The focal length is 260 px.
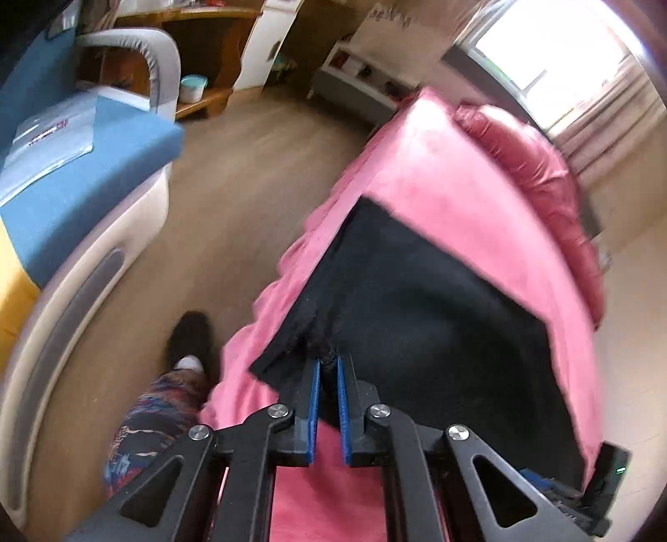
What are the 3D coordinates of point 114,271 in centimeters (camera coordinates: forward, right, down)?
(38.2, -42.6, -4.1)

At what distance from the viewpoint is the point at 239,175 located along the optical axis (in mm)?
796

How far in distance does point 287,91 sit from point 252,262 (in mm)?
1302

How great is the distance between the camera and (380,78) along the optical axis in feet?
3.83

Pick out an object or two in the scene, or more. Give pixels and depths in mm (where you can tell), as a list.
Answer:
- black pants (421, 309)
- pink bed (450, 175): 434 mm
- window (555, 54)

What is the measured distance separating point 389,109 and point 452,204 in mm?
1149

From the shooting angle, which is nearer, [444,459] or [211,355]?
[444,459]

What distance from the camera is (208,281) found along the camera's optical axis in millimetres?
610

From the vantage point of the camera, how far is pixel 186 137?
762 millimetres

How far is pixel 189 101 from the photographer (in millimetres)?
634

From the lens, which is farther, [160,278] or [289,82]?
[289,82]

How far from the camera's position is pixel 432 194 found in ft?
1.15

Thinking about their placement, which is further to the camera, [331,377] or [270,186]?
[270,186]

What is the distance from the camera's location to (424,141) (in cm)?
47.4

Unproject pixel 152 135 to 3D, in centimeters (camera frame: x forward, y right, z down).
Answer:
(33.1, -33.0, -29.5)

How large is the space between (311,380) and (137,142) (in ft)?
1.65

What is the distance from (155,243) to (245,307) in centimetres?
31.3

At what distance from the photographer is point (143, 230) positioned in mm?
404
